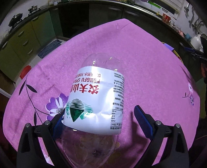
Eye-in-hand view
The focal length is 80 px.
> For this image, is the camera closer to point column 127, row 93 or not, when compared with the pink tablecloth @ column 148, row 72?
Yes
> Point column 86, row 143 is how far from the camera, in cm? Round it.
10 centimeters
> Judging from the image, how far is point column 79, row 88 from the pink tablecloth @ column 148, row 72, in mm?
163 millimeters
